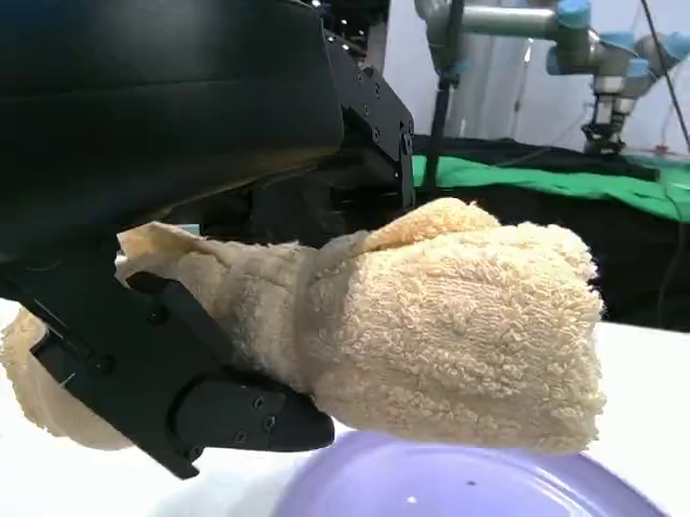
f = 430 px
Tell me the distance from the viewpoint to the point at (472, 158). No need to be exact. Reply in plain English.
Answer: It's 936 mm away.
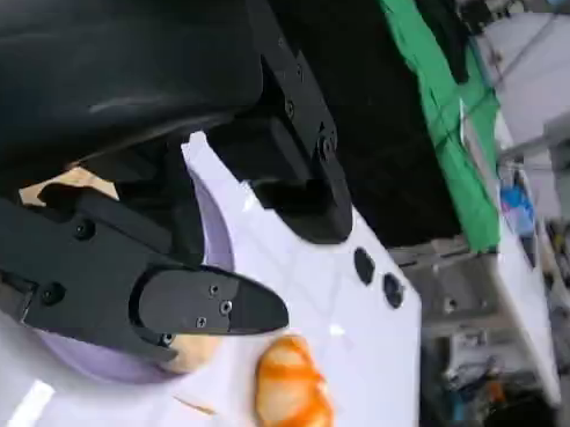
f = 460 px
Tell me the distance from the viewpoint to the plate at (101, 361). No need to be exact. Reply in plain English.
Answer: It's 293 mm away.
